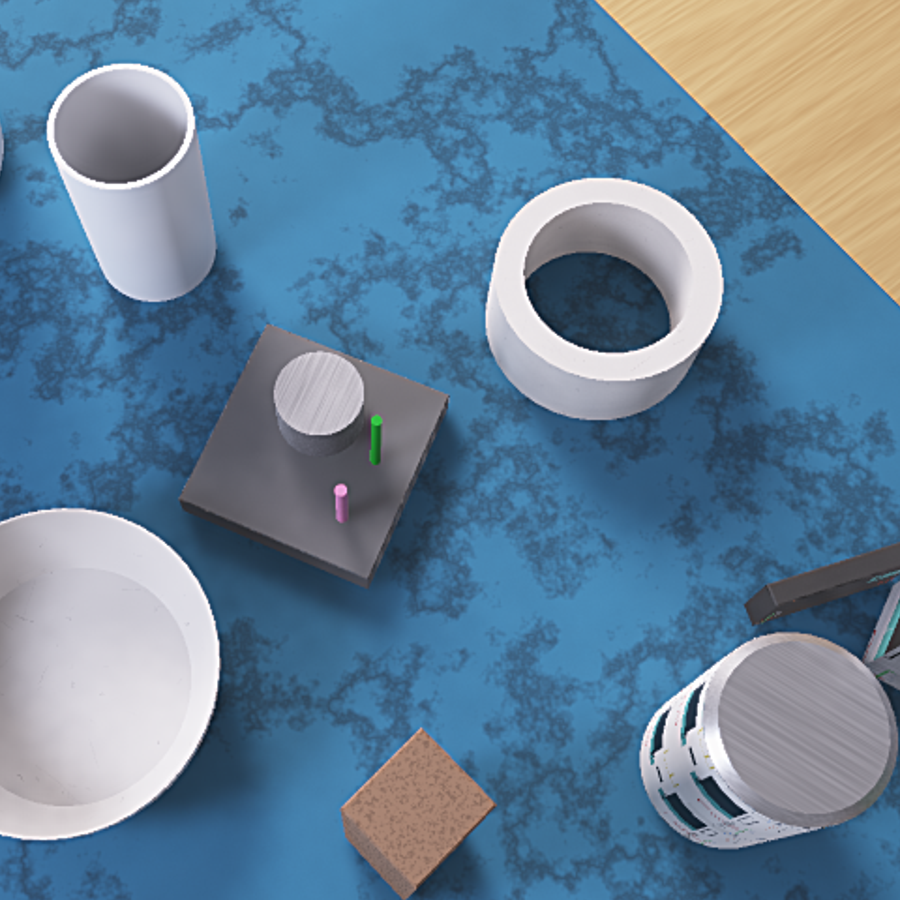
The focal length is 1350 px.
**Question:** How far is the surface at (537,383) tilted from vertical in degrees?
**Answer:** 0°

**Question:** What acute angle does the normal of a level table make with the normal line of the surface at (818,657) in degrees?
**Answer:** 1°

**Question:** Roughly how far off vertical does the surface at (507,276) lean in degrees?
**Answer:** 90°

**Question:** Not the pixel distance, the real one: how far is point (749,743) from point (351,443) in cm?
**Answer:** 22.4 cm

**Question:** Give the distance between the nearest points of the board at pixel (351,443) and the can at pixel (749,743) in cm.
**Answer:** 13.4 cm

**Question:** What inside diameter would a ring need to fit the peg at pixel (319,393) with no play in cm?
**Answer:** 4.0 cm

